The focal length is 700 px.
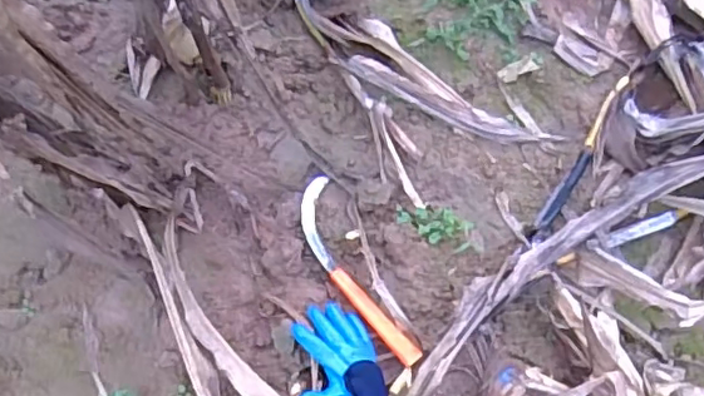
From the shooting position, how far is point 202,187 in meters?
1.262

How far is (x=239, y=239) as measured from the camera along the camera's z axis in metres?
1.227

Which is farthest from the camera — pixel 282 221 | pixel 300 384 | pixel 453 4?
pixel 453 4

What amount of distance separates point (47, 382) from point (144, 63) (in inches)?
23.41

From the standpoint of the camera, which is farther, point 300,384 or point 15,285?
point 15,285

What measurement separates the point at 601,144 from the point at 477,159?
8.62 inches

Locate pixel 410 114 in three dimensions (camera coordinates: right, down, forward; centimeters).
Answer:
(10.8, -15.2, 128.7)

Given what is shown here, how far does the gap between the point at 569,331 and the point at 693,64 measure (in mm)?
523

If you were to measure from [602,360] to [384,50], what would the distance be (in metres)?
0.659

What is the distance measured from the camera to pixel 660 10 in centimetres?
124.6

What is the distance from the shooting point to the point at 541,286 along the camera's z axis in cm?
118.0

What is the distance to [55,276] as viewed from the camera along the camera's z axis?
1.228 meters

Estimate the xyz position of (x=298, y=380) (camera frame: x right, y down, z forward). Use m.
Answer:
(-0.085, 0.287, 1.094)

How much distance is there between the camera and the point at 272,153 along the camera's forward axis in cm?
128.7

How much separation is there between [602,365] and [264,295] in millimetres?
543

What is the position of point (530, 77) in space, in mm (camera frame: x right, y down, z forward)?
(332, -225, 1306)

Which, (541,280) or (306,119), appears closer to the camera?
(541,280)

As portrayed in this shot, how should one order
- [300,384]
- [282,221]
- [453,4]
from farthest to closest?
[453,4] > [282,221] > [300,384]

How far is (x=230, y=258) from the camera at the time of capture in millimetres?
1215

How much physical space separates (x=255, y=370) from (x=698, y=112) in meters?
0.871

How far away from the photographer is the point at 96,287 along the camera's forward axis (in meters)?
1.204

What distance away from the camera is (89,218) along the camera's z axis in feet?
4.087

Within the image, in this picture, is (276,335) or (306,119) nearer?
(276,335)
